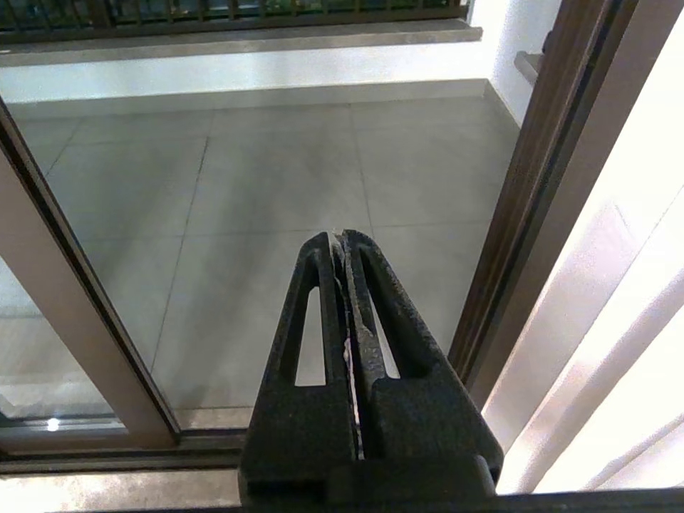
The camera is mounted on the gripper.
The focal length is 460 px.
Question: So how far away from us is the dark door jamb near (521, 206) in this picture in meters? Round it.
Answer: 0.4 m.

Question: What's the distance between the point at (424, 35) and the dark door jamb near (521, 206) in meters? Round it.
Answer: 1.7 m.

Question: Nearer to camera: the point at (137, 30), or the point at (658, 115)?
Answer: The point at (658, 115).

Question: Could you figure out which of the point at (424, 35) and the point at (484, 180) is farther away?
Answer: The point at (424, 35).

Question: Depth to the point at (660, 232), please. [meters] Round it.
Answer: 0.3 m.

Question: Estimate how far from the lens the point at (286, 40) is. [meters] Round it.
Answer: 1.9 m.

